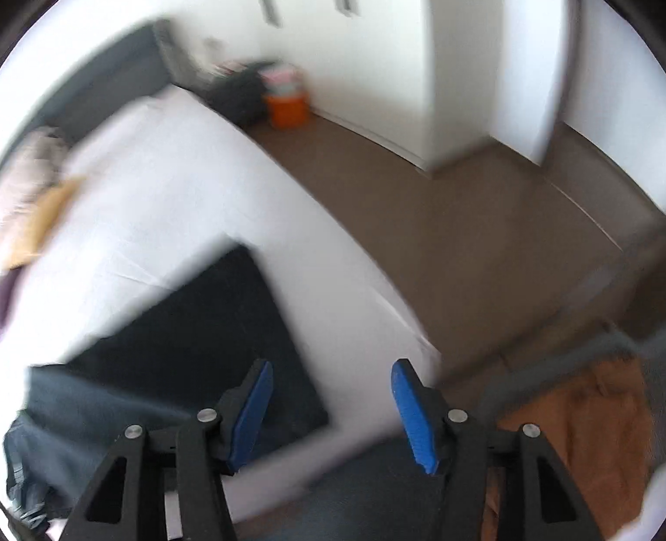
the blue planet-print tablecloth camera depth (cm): Blue planet-print tablecloth not visible.
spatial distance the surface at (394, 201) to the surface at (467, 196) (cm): 34.3
